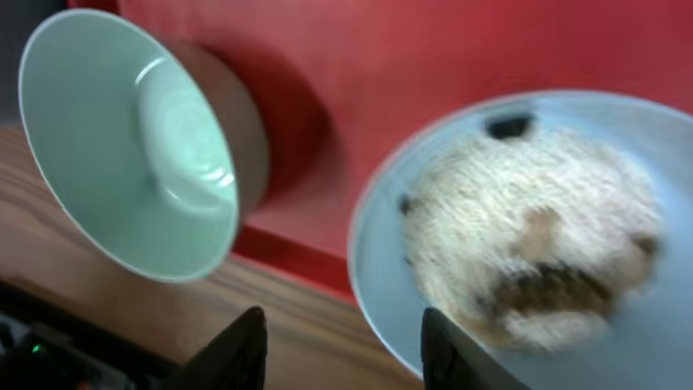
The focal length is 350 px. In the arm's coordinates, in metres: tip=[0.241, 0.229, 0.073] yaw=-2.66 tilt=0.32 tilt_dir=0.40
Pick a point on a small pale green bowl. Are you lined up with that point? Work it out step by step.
Small pale green bowl: pixel (121, 118)
Going straight down, the gripper lands at: (386, 229)
Offset right in the picture ≈ -0.152 m
Offset up in the picture ≈ 0.032 m
Picture right, in the arm's axes = (cos(yaw), sin(yaw)) = (cos(-2.66), sin(-2.66)) = (-0.886, -0.463)
Picture up, in the arm's axes = (-sin(yaw), cos(yaw)) = (0.463, -0.886)
Move = offset right * picture right + offset up * picture up = -0.152 * (-0.886, -0.463) + 0.032 * (0.463, -0.886) = (0.149, 0.042) m
Target = tip + move = (0.241, 0.229) + (0.149, 0.042) = (0.390, 0.271) m
Distance to move = sqrt(0.149^2 + 0.042^2) = 0.155 m
Lined up (within 0.02 m)? 0.155 >= 0.02, so no
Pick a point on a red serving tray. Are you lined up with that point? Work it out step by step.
Red serving tray: pixel (354, 68)
Going straight down, the gripper lands at: (386, 229)
Offset right in the picture ≈ -0.023 m
Offset up in the picture ≈ 0.059 m
Picture right, in the arm's axes = (cos(yaw), sin(yaw)) = (cos(-2.66), sin(-2.66)) = (-0.886, -0.463)
Picture up, in the arm's axes = (-sin(yaw), cos(yaw)) = (0.463, -0.886)
Move = offset right * picture right + offset up * picture up = -0.023 * (-0.886, -0.463) + 0.059 * (0.463, -0.886) = (0.048, -0.042) m
Target = tip + move = (0.241, 0.229) + (0.048, -0.042) = (0.289, 0.187) m
Distance to move = sqrt(0.048^2 + (-0.042)^2) = 0.064 m
Lined up (within 0.02 m)? 0.064 >= 0.02, so no
